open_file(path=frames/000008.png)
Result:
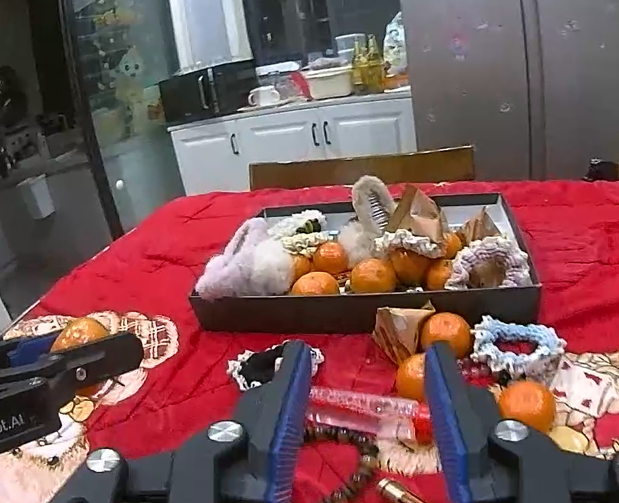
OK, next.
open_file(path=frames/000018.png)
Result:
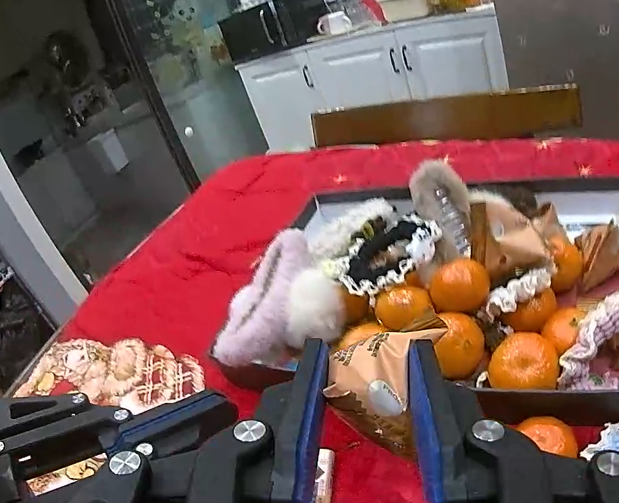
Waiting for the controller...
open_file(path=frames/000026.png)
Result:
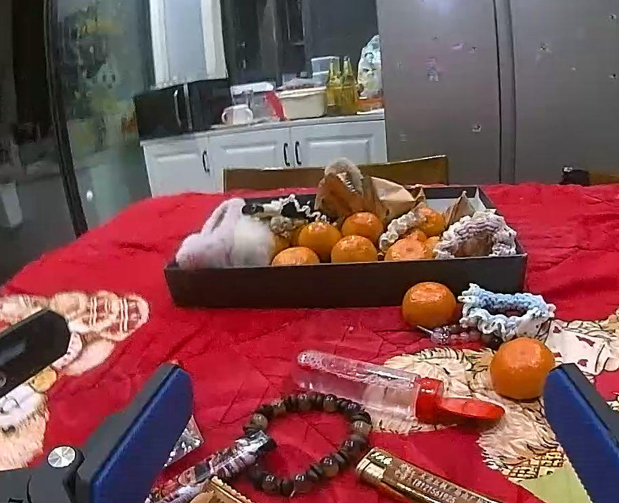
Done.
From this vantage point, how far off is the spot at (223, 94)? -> 7.1ft.
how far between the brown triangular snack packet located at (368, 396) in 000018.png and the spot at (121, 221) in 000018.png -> 11.1ft.
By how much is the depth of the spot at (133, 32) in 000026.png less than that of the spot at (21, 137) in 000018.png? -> 2.7ft.
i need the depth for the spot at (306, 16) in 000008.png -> 6.8ft.
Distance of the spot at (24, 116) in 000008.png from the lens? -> 9.8ft.
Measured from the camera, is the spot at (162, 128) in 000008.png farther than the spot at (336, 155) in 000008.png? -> Yes.
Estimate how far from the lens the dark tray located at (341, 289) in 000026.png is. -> 1.1ft.
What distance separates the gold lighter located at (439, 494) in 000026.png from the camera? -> 0.5ft.
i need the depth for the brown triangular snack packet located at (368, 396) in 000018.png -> 0.4ft.
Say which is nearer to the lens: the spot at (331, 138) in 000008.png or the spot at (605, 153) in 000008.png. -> The spot at (605, 153) in 000008.png.
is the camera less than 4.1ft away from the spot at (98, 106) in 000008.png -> No.
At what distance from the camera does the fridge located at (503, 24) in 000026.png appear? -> 3.6ft.
